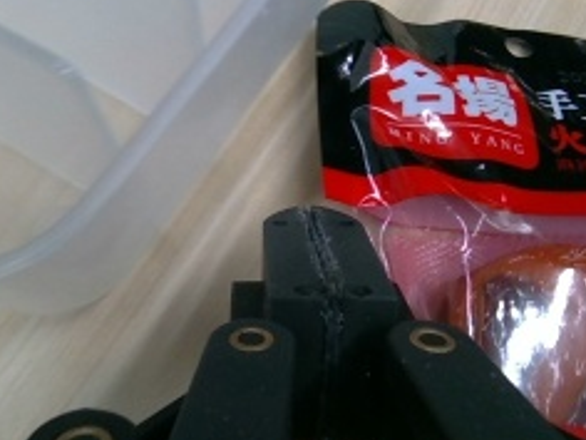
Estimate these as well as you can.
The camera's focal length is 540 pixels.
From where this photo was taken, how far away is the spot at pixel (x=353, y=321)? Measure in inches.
3
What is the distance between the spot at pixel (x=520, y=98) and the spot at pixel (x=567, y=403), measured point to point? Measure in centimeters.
8
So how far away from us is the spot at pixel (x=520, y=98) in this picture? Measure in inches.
6
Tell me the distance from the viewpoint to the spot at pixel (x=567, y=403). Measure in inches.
4
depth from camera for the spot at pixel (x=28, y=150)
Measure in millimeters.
138
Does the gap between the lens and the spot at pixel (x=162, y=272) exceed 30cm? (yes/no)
No.
